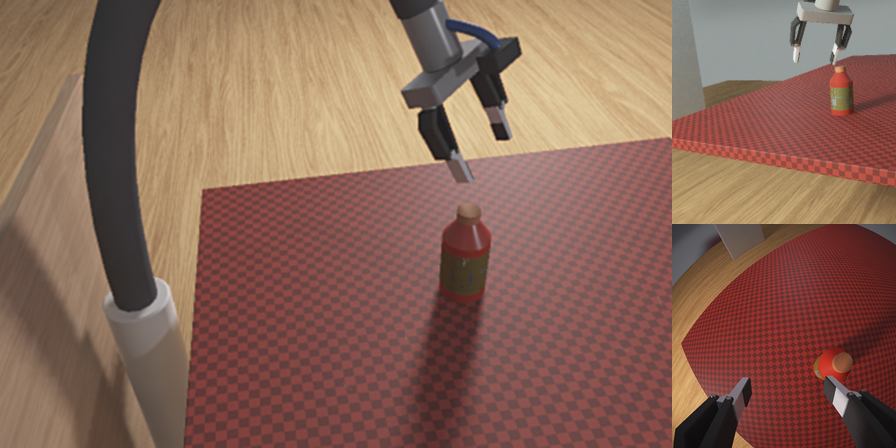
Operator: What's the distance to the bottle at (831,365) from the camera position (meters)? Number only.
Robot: 0.165
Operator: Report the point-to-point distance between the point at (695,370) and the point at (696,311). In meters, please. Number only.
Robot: 1.751
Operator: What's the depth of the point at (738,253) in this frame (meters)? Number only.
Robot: 1.757
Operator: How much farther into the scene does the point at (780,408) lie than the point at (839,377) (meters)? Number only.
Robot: 0.085
